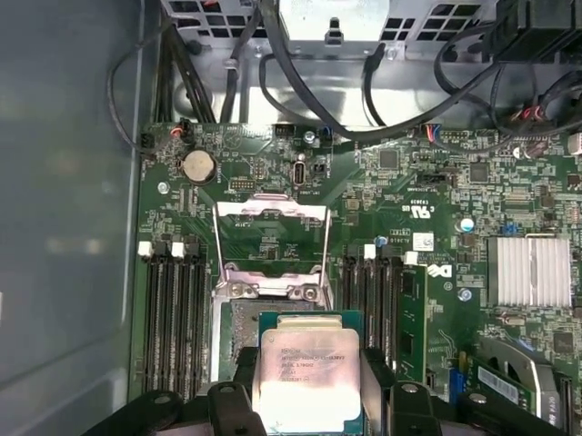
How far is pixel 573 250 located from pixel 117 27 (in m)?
0.309

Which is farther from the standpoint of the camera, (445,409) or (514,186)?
(514,186)

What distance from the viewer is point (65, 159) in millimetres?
164

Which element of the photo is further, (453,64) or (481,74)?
(453,64)

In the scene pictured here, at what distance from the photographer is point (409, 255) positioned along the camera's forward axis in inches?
8.18

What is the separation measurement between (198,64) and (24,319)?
197 millimetres

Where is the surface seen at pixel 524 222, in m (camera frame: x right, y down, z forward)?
(0.150, 0.001, 0.228)

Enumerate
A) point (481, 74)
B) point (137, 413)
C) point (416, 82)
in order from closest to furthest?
point (137, 413) < point (481, 74) < point (416, 82)

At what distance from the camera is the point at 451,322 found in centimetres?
22.5

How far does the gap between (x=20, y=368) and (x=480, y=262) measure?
0.246 m

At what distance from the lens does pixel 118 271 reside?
0.714 feet

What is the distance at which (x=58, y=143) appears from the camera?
0.523 feet

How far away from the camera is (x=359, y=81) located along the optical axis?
0.825ft

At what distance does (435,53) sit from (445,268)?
15.1cm

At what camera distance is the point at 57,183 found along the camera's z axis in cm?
16.0

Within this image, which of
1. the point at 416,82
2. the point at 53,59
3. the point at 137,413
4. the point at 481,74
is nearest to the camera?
the point at 137,413

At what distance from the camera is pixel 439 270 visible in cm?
22.7

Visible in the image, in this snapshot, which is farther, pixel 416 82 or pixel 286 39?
pixel 416 82

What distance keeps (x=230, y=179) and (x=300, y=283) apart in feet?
0.265

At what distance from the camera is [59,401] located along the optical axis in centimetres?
16.6

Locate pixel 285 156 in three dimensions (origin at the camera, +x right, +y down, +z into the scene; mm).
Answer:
(-2, -43, 235)

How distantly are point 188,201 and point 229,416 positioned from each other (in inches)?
6.39

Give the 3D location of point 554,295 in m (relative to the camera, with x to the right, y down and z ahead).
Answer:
(0.163, 0.045, 0.218)
